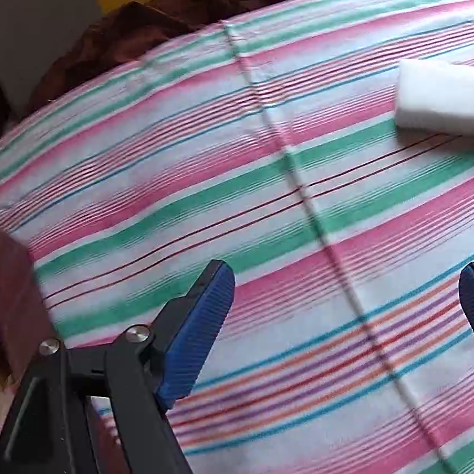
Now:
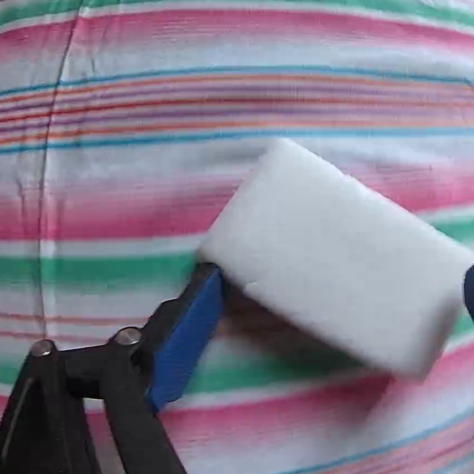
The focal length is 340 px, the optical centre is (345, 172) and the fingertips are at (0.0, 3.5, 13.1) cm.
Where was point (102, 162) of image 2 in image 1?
[307, 103]
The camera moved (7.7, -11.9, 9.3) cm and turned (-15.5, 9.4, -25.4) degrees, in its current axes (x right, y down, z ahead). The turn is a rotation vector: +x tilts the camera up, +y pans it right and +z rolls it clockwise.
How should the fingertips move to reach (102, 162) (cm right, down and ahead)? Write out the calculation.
Same point in image 1: (307, 103)
Lens distortion: too large to triangulate
Depth by eye ≈ 11.7 cm
Right of the camera ≈ -10.3 cm
Down from the camera ≈ -0.4 cm
Offset = (right, down, depth) - fingertips = (-10.3, -0.4, 11.7) - (0.0, 3.5, 13.1) = (-10.3, -3.9, -1.4) cm
Between the fingers? no
